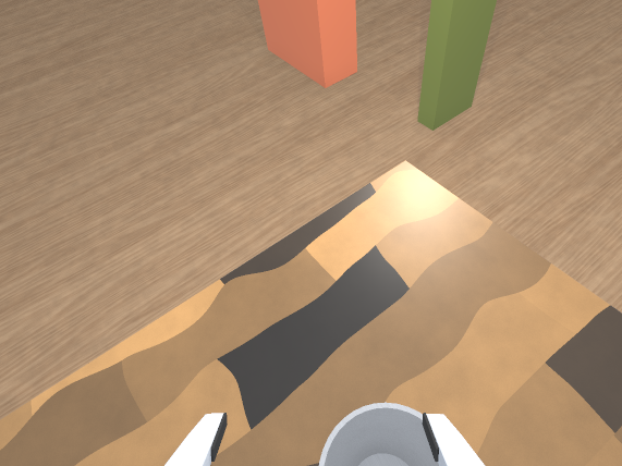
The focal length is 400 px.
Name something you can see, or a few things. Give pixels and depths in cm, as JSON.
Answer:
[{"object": "cup", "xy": [379, 452], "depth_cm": 29.4}]

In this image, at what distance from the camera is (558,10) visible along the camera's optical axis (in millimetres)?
2172

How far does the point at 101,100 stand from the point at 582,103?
231.9 cm

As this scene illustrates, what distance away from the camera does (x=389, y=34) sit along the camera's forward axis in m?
2.210

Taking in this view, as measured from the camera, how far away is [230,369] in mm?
353

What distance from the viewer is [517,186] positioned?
143.3 centimetres

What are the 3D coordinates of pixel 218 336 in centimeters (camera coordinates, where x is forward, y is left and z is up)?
(37.3, 8.6, -9.7)

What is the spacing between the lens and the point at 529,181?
144.2 centimetres

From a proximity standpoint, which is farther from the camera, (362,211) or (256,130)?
(256,130)

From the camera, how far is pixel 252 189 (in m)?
1.581

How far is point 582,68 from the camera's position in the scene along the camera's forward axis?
182.5cm

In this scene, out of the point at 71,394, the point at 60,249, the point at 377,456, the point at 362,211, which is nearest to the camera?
the point at 377,456

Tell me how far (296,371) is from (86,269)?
134.1 cm

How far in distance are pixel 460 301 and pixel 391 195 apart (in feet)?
0.480

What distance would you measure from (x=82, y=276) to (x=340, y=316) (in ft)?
4.386

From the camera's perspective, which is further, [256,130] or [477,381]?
[256,130]

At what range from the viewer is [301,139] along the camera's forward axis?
1734 mm

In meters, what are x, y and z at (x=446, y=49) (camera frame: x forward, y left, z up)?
(1.386, -0.483, 0.654)
